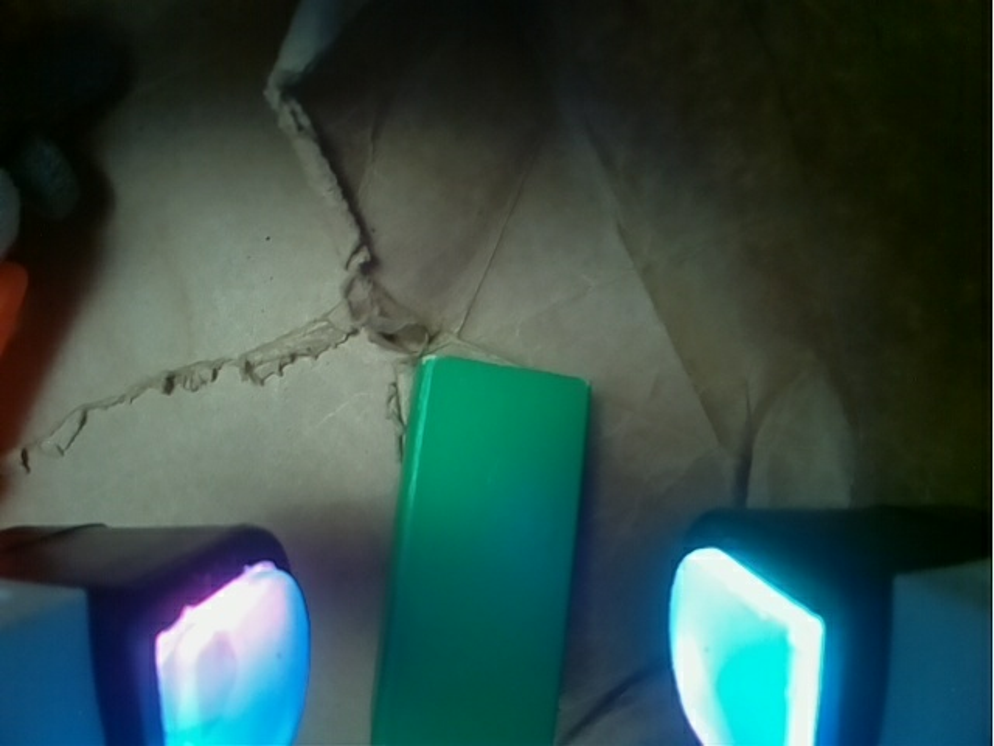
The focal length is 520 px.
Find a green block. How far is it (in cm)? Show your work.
Position in the image: (474, 625)
Edge pixels: (394, 549), (570, 568)
Span in pixels = sqrt((570 - 394)^2 + (568 - 549)^2) = 177 px
Real span ≈ 3.1 cm
Distance from the camera = focal length * real span / span in pixels = 520 * 3.1 / 177 = 9.1 cm
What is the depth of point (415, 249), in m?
0.106
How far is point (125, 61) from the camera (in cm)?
10.6
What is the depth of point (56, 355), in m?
0.104
